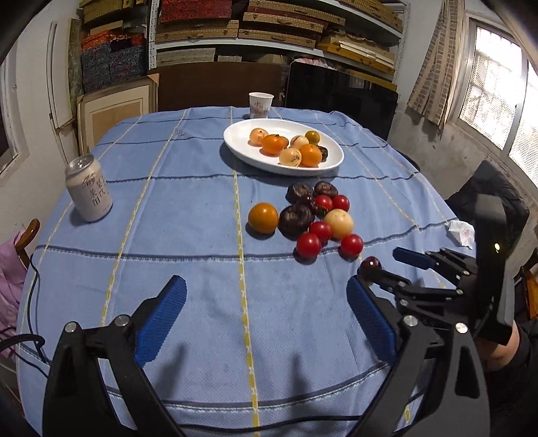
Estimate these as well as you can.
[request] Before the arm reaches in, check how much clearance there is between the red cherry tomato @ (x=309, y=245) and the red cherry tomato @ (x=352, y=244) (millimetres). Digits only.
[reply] 34
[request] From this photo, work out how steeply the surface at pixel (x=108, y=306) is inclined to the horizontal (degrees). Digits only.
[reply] 0
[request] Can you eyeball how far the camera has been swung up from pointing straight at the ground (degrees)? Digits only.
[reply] 45
